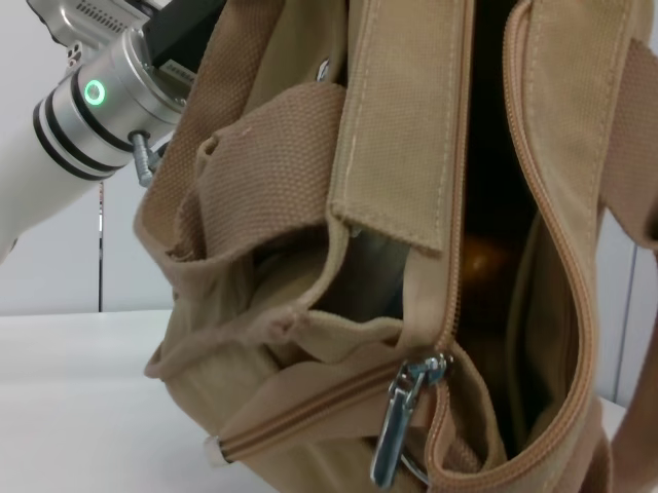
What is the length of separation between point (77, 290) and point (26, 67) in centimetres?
25.3

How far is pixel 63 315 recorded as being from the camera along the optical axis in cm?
73.9

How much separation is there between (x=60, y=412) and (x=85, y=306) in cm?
25.3

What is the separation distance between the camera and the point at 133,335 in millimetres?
700

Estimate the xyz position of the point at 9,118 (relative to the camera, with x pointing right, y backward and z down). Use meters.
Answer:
(-0.344, -0.664, -0.137)

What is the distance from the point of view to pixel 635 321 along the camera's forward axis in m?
0.607

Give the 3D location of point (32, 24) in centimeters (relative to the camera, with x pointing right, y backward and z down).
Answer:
(-31.5, -65.2, -23.3)

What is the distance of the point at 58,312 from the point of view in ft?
2.416

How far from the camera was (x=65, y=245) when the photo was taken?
724mm

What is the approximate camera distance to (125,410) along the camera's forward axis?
0.518 meters

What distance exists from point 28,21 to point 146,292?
0.327m

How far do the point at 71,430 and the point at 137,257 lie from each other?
0.308m

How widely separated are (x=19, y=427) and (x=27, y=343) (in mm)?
192

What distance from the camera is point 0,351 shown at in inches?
24.82

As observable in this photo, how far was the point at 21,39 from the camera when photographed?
65.1 centimetres

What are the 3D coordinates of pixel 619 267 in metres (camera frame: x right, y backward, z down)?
(0.278, -0.616, 0.019)

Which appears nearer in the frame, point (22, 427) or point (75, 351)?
point (22, 427)

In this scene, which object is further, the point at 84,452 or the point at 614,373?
the point at 614,373

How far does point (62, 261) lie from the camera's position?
28.54 inches

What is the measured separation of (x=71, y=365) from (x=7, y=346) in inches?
3.56
